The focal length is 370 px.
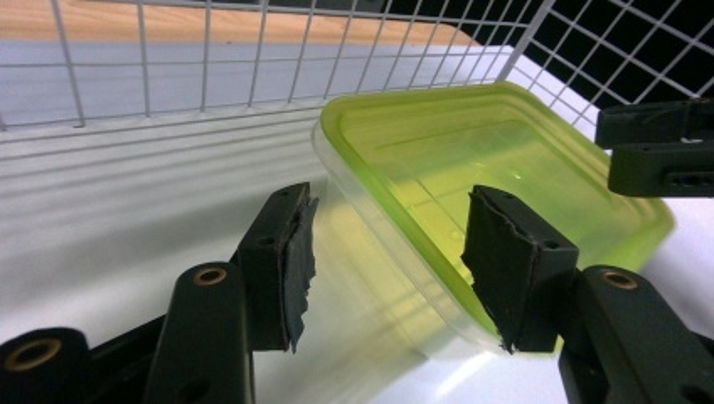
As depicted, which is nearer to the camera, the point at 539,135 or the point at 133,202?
the point at 133,202

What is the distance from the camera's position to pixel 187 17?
27.4 centimetres

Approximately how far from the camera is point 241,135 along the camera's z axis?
0.185 metres

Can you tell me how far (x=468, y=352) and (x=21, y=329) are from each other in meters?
0.159

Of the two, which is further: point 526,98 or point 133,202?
point 526,98

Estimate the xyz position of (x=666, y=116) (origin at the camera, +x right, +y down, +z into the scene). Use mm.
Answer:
(160, -44, 188)

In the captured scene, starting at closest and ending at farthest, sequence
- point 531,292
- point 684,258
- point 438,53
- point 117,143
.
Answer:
1. point 531,292
2. point 117,143
3. point 684,258
4. point 438,53

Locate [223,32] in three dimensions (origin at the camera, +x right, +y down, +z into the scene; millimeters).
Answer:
(-101, -127, 273)

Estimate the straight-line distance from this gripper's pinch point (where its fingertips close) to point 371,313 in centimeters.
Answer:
4.6

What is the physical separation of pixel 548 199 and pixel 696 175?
0.187ft

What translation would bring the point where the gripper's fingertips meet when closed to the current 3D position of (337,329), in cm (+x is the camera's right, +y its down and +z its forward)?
(-1.7, 3.9, 2.0)

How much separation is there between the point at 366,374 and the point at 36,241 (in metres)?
0.118

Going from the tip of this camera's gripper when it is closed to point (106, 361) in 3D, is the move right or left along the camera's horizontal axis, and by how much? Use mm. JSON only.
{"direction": "left", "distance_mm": 48}

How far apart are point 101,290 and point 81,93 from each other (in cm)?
11.3

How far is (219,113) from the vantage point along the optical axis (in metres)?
0.190

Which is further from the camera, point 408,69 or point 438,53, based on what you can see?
point 438,53

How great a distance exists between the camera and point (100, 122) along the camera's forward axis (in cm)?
16.1

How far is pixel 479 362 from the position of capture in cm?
15.9

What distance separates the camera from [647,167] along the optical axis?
15.6 cm

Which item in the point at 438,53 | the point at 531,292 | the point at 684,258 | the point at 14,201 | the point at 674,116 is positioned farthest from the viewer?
the point at 438,53

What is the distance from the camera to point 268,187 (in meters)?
0.167

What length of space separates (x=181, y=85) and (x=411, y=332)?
0.178m

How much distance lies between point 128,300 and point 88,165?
0.208 ft

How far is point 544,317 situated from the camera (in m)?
0.073

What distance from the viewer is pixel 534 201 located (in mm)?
187

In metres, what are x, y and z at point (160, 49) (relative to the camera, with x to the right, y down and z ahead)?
(-0.123, -0.095, 0.226)

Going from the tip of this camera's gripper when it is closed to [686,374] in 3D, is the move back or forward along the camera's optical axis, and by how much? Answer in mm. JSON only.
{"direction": "back", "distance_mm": 68}
